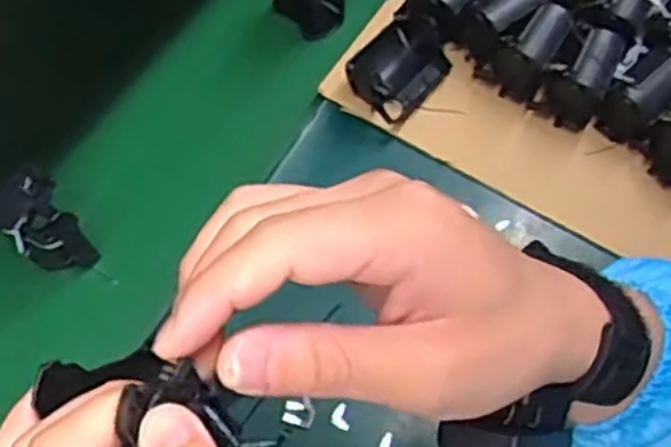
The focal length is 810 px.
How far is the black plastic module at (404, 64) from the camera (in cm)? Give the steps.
Edges: (358, 98), (433, 28)
Actual size ≈ 7.4 cm
Size in the image = √((433 − 358)² + (98 − 28)²) = 103 px
Distance = focal length × actual size ÷ size in the image = 810 × 7.4 ÷ 103 = 58.2 cm
